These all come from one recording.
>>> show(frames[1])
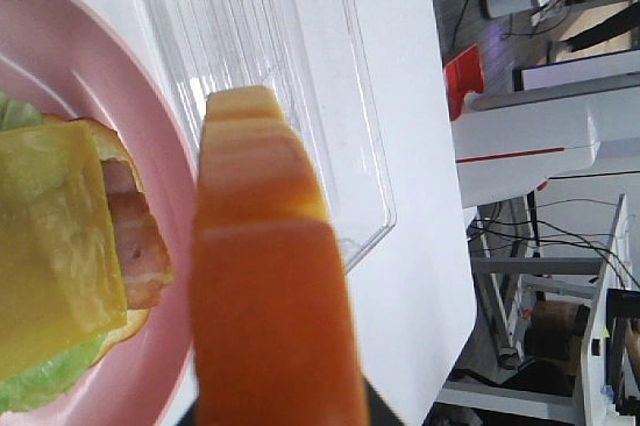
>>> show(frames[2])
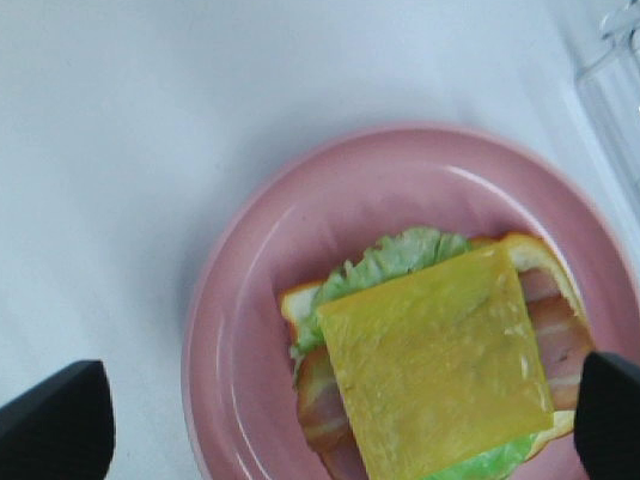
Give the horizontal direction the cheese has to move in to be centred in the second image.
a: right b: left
b
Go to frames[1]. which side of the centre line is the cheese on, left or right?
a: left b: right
a
